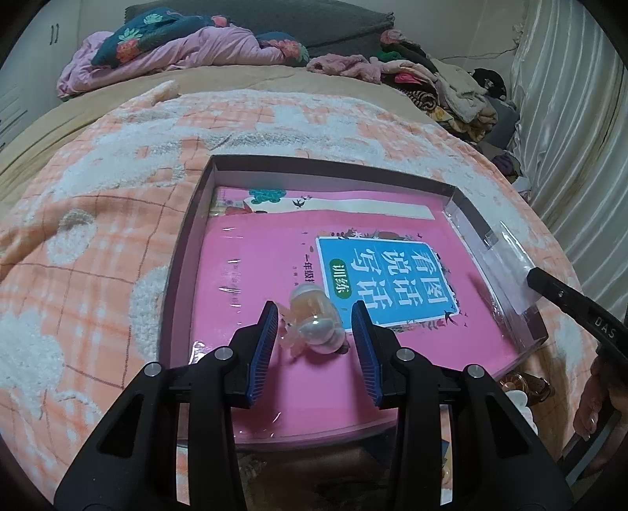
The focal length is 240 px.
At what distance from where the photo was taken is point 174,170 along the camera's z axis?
230mm

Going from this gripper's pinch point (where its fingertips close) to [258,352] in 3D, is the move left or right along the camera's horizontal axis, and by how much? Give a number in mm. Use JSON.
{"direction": "left", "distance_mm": 19}

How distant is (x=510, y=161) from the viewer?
107.9 centimetres

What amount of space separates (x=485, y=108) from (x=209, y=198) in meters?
1.89

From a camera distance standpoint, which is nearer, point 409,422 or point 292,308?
point 409,422

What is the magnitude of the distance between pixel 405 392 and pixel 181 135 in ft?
1.27

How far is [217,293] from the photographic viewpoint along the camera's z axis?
6.09 inches

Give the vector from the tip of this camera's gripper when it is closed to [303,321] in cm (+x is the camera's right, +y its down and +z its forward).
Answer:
(-0.5, 0.2, -1.0)

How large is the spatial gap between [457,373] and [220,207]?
21.5 centimetres

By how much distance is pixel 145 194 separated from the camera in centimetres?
18.4

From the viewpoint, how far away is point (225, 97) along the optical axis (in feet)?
1.51

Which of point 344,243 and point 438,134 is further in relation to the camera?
point 438,134

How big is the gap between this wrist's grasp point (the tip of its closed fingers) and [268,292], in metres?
0.05

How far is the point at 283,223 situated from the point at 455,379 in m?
0.18

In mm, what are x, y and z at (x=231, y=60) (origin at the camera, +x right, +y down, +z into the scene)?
(-417, -969, 900)

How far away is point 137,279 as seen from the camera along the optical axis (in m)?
0.15

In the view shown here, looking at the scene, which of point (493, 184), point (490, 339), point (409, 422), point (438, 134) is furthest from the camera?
point (438, 134)

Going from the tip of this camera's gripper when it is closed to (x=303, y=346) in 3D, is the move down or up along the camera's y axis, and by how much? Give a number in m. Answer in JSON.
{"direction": "down", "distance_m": 0.022}

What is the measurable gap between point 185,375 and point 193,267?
0.334 feet

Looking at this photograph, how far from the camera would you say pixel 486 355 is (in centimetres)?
16.0

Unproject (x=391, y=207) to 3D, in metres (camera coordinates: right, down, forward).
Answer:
(0.089, -0.049, 0.265)

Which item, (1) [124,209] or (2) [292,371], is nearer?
(2) [292,371]

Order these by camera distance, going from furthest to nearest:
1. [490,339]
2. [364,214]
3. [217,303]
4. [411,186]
[411,186]
[364,214]
[490,339]
[217,303]

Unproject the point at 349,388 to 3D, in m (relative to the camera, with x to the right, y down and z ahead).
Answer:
(0.022, 0.086, 0.131)

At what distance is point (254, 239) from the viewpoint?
19.4cm

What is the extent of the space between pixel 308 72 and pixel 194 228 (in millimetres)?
1199

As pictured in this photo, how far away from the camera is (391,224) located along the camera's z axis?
24.7cm
